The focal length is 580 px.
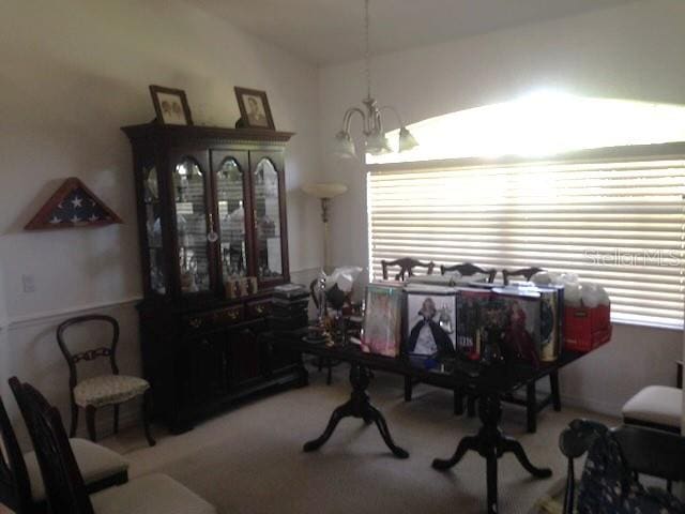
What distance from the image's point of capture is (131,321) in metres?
4.03

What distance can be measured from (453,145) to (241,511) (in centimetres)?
310

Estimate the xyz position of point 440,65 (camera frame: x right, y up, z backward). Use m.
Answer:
(0.75, 1.47, -4.45)

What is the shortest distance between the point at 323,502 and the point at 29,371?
6.45ft

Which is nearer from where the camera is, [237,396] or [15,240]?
[15,240]

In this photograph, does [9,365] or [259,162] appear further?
[259,162]

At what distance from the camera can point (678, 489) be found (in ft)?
6.68

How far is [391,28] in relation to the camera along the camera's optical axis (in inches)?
166

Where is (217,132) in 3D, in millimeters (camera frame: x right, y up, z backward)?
(-856, 856, -3977)

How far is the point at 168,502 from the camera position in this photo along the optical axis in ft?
7.09

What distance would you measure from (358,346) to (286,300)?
544mm

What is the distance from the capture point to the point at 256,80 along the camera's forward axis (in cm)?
472

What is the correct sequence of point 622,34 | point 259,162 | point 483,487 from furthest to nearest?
point 259,162 > point 622,34 > point 483,487

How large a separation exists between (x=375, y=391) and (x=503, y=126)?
2.24 meters

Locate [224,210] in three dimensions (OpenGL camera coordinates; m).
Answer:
(-0.85, 0.33, -4.16)

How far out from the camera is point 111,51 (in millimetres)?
3793

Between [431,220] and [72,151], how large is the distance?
268 cm

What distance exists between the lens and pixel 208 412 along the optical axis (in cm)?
399

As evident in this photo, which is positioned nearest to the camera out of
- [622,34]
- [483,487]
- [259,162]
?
[483,487]

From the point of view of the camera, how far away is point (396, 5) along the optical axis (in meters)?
3.83

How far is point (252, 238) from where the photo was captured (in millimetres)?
4340

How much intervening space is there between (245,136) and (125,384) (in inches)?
73.9

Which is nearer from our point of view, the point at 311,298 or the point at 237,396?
the point at 237,396
